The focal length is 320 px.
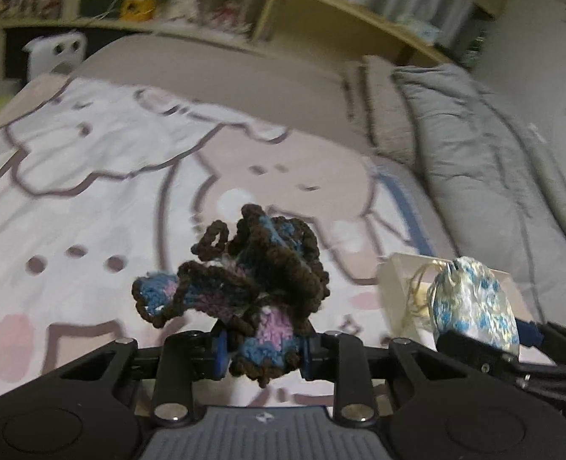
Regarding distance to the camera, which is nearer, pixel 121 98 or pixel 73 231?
pixel 73 231

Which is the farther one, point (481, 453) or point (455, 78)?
point (455, 78)

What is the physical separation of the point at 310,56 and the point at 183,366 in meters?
1.35

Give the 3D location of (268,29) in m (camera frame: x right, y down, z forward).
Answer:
(-0.045, -0.824, 1.102)

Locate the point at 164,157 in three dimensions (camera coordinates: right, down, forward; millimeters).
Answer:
(-163, -102, 409)

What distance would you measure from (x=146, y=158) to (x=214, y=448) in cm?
41.3

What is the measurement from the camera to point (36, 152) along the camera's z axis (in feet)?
1.02

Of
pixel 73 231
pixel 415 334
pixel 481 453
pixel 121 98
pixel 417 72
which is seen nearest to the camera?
pixel 481 453

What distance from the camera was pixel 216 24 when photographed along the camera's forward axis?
3.016 ft

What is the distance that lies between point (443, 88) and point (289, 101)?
42.7cm

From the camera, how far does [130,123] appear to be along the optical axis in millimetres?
435

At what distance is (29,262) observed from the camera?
0.22m

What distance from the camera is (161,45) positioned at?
764 millimetres

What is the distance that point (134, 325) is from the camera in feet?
0.78

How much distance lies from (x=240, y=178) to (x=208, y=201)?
77mm

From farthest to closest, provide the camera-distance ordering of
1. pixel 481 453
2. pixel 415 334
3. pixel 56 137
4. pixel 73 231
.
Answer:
1. pixel 56 137
2. pixel 415 334
3. pixel 73 231
4. pixel 481 453

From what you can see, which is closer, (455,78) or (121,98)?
(121,98)

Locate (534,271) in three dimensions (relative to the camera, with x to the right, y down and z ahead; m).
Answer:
(0.487, 0.071, 0.458)

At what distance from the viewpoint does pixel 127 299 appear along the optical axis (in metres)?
0.25

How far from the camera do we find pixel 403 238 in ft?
1.60

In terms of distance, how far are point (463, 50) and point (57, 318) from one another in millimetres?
1682

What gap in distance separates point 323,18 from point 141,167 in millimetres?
1111

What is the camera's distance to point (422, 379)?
69 millimetres
